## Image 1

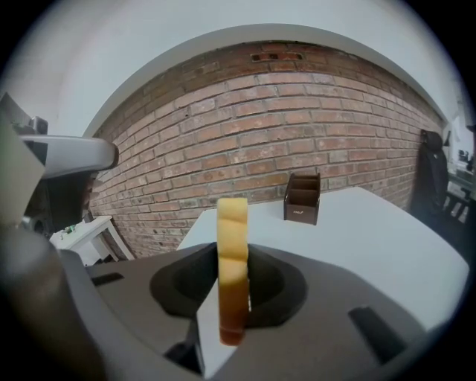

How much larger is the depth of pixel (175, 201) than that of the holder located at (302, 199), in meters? Depth difference is 0.240 m.
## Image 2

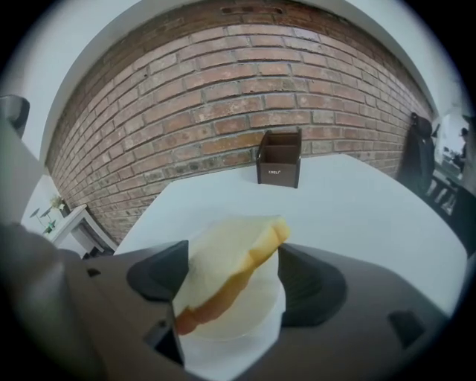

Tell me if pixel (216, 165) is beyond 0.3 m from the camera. Yes
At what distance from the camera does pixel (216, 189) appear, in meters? That's 0.326 m.
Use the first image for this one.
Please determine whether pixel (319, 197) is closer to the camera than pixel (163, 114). Yes
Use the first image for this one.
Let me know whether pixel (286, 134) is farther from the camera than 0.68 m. No
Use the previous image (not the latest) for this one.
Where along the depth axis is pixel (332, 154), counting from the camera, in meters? It's roughly 0.378 m from the lens.
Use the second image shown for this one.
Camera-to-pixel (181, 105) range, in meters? Pixel (181, 105) sits about 0.303 m away.
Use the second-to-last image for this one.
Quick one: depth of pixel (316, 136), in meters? It's about 0.368 m away.
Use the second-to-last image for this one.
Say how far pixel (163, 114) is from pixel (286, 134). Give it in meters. About 0.541 m apart.
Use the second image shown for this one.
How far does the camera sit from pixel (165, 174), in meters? I'd estimate 0.433 m.
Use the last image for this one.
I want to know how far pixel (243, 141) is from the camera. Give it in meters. 0.376 m, roughly.
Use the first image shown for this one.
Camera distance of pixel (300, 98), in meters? The depth is 0.328 m.
